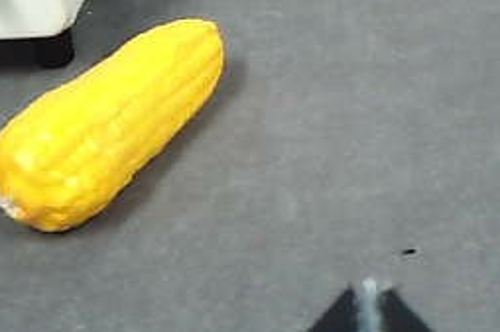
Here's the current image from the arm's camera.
[request] At a 2 centimetres opening, is the bumpy yellow corn cob too wide for the gripper fingers?
[reply] yes
[request] Which side of the image should the bumpy yellow corn cob move toward to become horizontally centred?
[reply] right
